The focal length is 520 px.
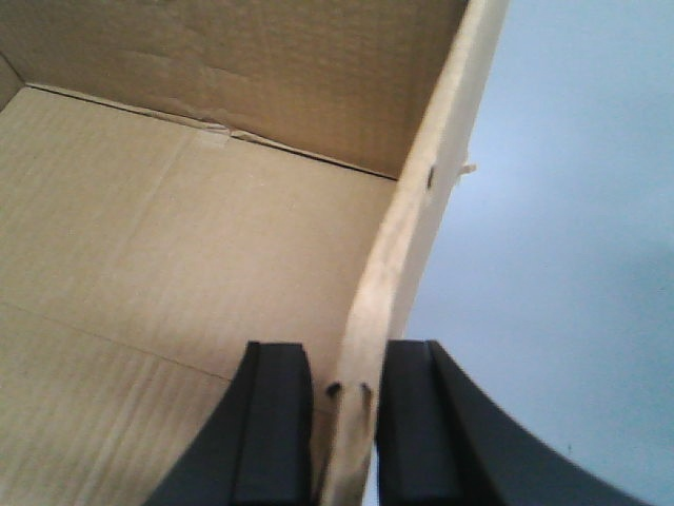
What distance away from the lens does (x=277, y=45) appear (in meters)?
0.267

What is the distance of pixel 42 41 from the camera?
32.4 centimetres

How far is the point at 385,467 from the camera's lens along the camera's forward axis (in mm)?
84

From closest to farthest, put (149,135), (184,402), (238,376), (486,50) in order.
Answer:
(238,376) → (486,50) → (184,402) → (149,135)

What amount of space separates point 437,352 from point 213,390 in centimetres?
20.2

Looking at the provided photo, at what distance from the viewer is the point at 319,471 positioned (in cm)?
8.6

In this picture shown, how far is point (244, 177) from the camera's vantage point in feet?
1.091

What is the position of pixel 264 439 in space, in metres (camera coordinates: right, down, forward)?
(-0.011, 0.031, 0.079)

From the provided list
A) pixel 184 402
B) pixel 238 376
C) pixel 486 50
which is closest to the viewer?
pixel 238 376

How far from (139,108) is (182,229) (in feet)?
0.340

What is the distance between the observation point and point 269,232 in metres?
0.317

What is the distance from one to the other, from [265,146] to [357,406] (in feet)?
0.922

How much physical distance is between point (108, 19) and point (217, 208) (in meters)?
0.119

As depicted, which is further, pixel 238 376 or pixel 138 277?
pixel 138 277

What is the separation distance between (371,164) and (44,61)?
22.5 cm

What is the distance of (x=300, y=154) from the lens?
1.123 ft

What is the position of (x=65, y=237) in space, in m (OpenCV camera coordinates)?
(-0.164, 0.002, 0.319)

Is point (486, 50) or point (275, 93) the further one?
point (275, 93)

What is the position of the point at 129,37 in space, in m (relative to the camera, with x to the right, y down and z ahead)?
(-0.117, -0.111, 0.296)

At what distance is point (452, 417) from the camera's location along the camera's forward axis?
3.26 inches

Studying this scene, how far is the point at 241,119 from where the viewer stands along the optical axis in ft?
1.102

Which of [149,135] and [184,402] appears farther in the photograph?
[149,135]

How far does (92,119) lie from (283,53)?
0.166 meters
